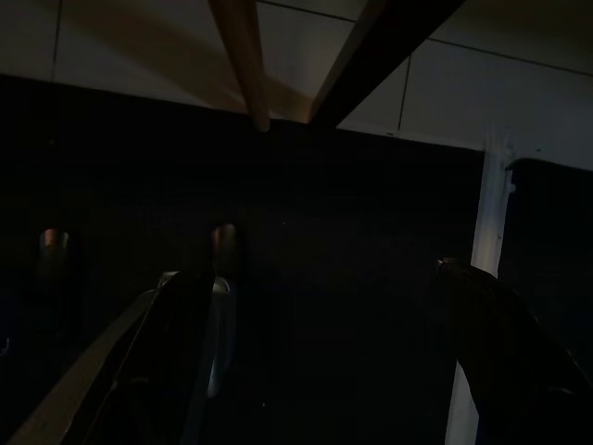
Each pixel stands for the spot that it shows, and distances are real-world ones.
distance between the spot at column 478, row 262 and the spot at column 173, row 238 = 22 in
distance from camera to the spot at column 497, row 53 = 28 in
the spot at column 547, row 296 distance from the spot at column 535, row 140 = 12 in
depth reading for the spot at column 173, row 238 = 25 in
viewer distance to the spot at column 478, row 262 = 28 in
